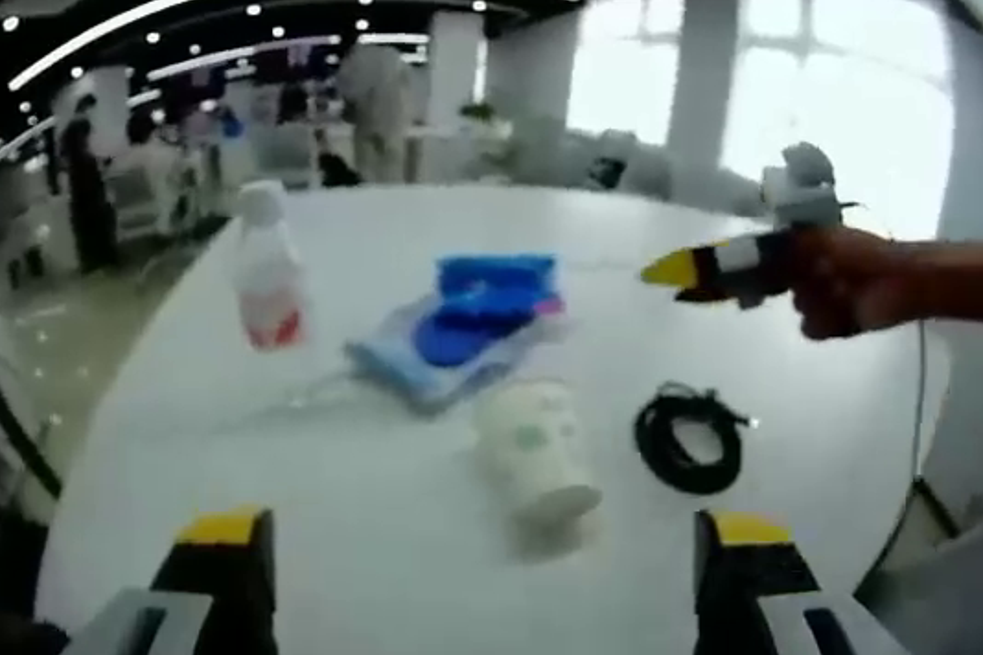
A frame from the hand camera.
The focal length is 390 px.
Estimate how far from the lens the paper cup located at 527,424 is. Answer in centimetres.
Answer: I'd estimate 23.0 cm.
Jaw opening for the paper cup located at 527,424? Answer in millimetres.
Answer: The paper cup located at 527,424: about 55 mm.
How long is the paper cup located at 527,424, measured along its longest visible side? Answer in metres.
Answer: It's about 0.093 m long.
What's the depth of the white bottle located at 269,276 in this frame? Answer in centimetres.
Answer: Roughly 22.9 cm from the viewpoint.
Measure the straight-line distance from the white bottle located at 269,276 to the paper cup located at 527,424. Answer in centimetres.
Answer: Around 19.1 cm, point to point.
